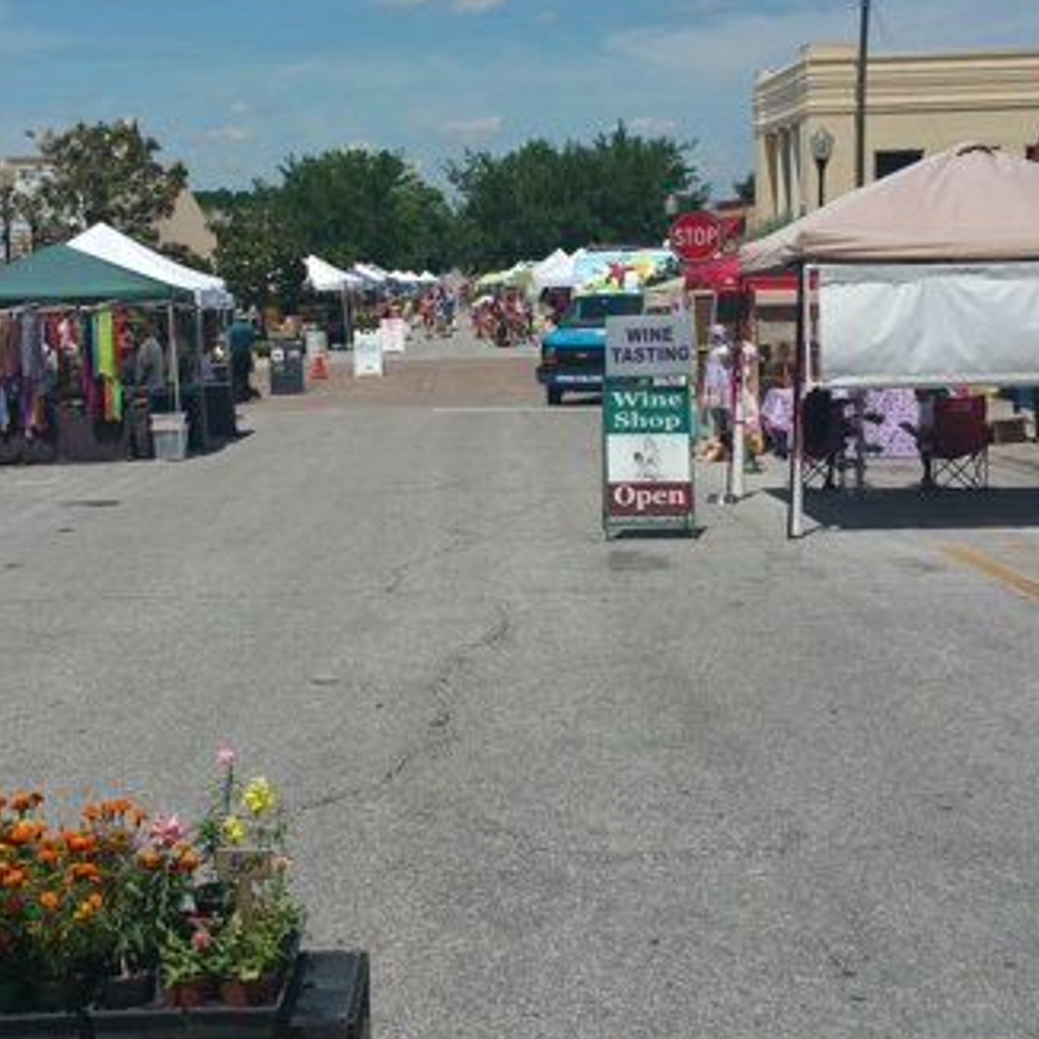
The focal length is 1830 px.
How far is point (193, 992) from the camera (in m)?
4.250
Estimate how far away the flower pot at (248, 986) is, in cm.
422.7
